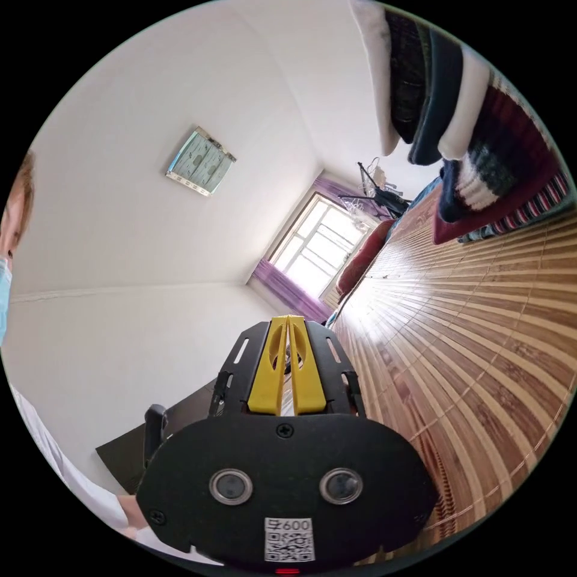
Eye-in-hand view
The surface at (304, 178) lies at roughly 337 centimetres from the camera.
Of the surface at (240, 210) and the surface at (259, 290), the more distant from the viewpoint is the surface at (259, 290).
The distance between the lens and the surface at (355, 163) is 251 centimetres.
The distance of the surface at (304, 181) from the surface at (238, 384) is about 439 centimetres.
